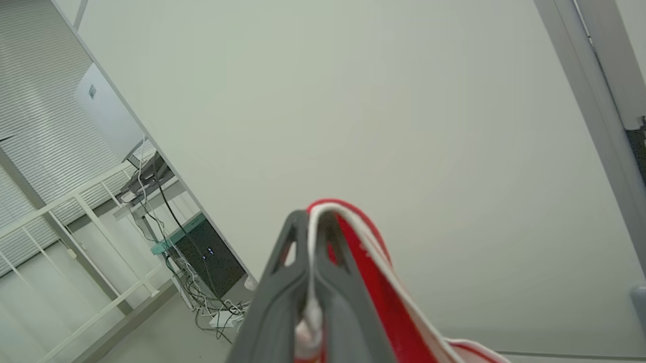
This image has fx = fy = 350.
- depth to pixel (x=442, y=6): 46.8 cm
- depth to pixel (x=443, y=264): 69.4 cm
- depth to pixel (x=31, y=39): 177.6 cm
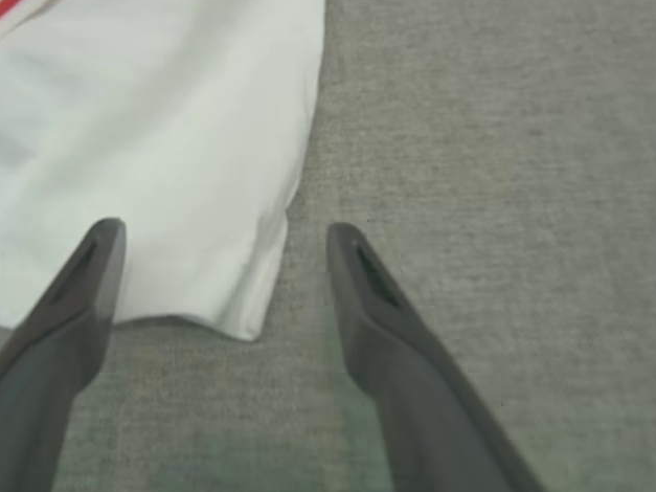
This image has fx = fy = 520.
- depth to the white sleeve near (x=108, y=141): 11.2 cm
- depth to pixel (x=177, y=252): 10.6 cm
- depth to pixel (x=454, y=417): 7.2 cm
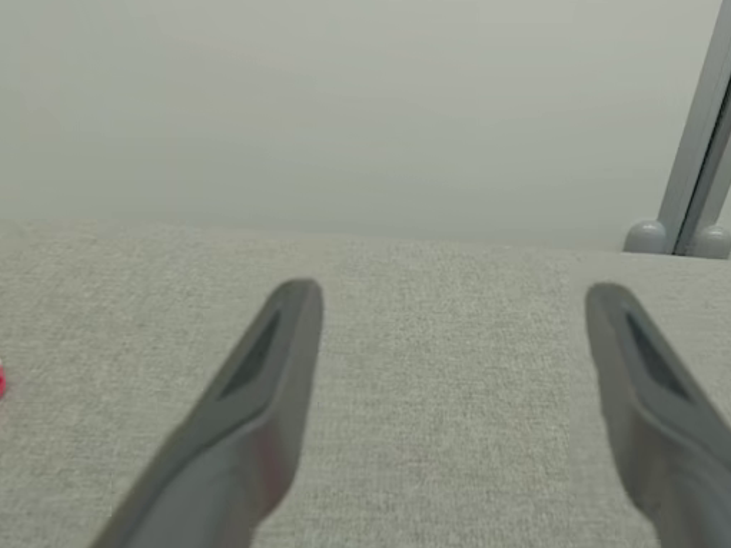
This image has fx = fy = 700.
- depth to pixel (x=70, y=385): 27.7 cm
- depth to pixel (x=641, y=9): 56.5 cm
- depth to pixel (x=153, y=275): 35.1 cm
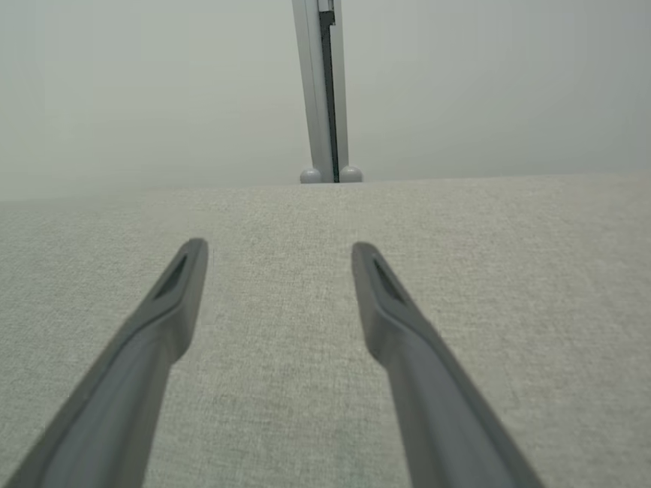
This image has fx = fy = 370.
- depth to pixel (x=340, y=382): 18.1 cm
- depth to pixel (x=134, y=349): 6.7 cm
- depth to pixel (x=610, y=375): 17.8 cm
